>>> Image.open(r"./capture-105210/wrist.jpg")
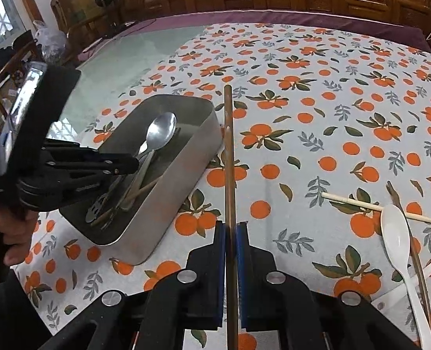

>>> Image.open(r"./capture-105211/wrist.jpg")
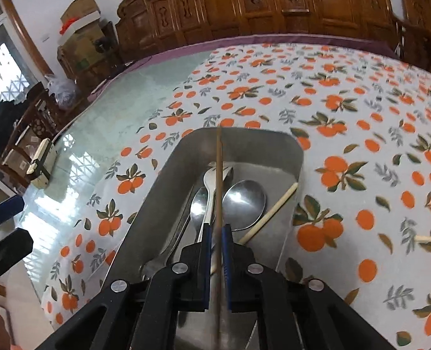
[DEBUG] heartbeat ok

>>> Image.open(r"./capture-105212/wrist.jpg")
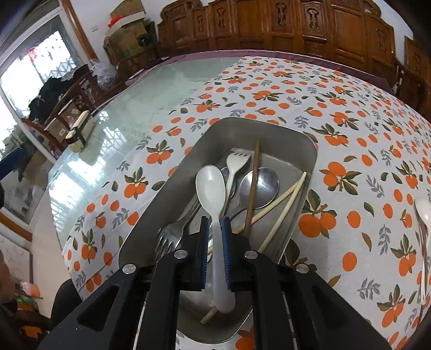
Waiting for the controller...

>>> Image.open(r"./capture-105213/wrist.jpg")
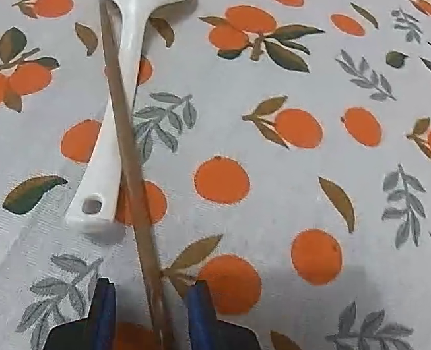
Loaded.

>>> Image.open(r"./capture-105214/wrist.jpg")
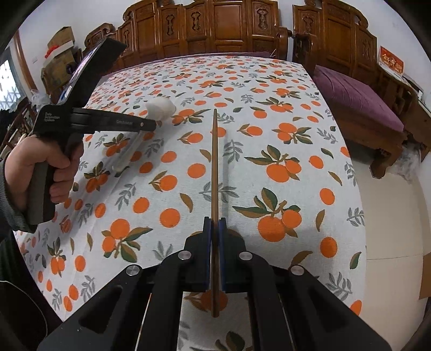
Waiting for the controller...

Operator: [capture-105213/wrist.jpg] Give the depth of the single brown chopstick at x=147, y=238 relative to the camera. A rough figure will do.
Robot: Approximately 138 mm.
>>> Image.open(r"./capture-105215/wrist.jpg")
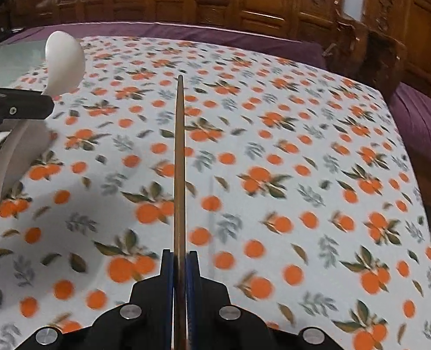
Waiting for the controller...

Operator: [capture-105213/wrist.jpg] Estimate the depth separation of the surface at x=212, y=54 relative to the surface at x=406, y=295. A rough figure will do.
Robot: Approximately 46 mm.
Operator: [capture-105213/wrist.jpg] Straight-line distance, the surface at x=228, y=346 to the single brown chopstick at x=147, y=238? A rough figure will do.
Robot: Approximately 58 mm.
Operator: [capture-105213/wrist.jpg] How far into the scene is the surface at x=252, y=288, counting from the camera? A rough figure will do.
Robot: Approximately 135 mm.
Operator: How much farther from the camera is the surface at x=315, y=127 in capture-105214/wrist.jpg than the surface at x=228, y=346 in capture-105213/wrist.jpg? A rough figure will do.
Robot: 128 mm.
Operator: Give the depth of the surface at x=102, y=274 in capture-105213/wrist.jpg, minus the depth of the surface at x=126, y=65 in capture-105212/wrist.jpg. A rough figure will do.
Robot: -1051 mm.
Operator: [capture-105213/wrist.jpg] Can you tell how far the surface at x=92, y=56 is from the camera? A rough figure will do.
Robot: Approximately 177 mm.
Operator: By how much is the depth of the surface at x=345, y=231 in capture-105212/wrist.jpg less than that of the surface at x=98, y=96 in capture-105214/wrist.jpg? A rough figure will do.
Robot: 302 mm.
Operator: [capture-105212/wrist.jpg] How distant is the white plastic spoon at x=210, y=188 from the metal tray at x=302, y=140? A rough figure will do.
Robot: Approximately 112 mm.
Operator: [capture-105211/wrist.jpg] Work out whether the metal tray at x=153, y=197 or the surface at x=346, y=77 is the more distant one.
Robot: The surface at x=346, y=77.
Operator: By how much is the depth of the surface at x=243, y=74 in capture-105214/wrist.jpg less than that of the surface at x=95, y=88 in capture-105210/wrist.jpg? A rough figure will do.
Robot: 219 mm.
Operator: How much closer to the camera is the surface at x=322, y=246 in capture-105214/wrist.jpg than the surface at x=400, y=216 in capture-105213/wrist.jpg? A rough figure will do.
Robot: 35 mm.
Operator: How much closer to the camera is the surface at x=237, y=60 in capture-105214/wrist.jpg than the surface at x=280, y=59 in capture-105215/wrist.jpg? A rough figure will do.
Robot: 171 mm.
